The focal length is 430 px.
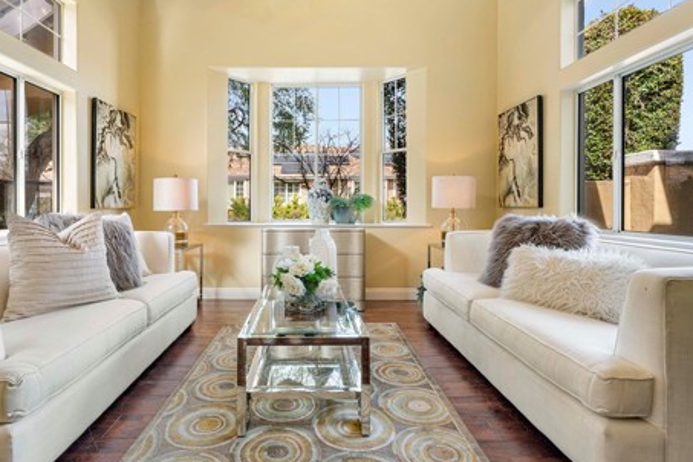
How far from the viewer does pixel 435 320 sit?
128 inches

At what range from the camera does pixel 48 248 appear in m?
2.04

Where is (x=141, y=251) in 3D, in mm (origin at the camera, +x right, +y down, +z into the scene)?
(-1552, 152, 3148)

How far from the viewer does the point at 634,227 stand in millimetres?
3084

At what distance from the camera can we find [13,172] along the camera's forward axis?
2.75 meters

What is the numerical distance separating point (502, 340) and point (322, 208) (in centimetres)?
269

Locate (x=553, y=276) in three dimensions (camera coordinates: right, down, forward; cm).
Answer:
(106, 23, 234)

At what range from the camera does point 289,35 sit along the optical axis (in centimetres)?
430

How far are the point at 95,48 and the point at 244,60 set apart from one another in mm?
1384

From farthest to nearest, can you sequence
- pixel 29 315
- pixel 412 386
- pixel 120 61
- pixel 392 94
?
pixel 392 94 > pixel 120 61 > pixel 412 386 > pixel 29 315

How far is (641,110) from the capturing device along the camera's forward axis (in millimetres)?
2945

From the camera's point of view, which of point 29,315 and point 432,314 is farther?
point 432,314

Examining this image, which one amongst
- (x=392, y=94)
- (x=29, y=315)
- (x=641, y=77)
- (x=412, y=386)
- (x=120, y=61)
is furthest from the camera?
(x=392, y=94)

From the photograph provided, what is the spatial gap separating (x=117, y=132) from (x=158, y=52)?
3.49 ft

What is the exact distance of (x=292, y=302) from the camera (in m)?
2.25

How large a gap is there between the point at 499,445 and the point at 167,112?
13.4ft

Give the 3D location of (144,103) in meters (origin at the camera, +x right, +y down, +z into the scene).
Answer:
(-2.13, -1.35, 4.31)

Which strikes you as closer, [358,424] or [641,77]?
[358,424]

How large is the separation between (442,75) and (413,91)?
12.9 inches

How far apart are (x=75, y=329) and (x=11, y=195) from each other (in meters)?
1.64

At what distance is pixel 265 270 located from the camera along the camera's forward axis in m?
4.15

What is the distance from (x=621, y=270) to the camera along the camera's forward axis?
2.22m

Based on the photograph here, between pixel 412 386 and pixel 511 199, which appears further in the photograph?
pixel 511 199
